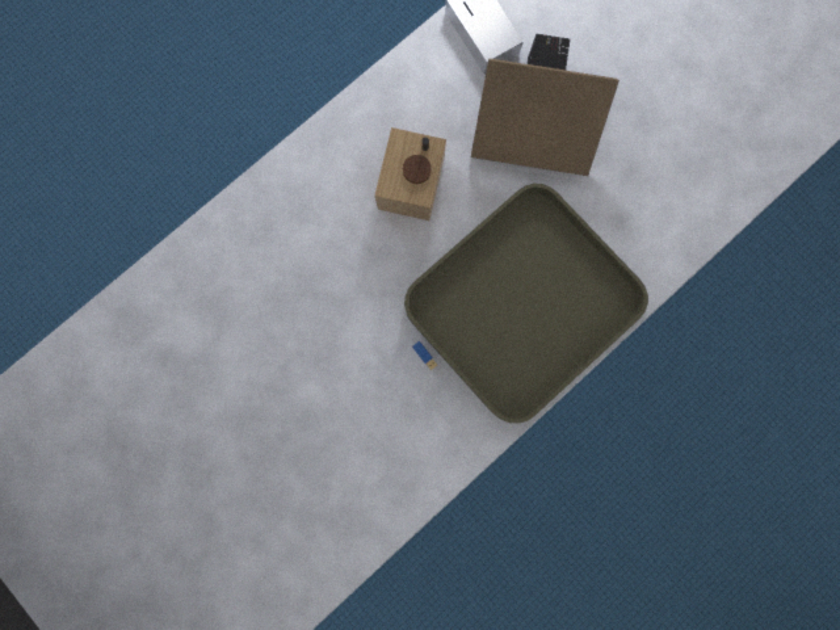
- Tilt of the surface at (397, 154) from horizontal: 1 degree
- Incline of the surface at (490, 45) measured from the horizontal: 0 degrees
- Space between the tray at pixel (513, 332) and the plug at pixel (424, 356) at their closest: 0.9 centimetres
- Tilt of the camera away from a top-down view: 6 degrees
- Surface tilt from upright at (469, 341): 90 degrees
